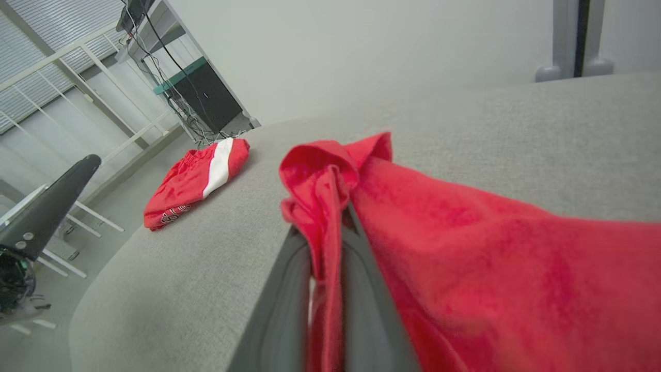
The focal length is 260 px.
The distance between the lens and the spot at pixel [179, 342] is 20 centimetres.
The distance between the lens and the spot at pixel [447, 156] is 23 centimetres.
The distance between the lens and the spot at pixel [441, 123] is 28 centimetres.
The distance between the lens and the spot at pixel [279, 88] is 89 centimetres.
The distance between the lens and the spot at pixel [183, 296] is 24 centimetres.
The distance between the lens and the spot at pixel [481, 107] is 27 centimetres.
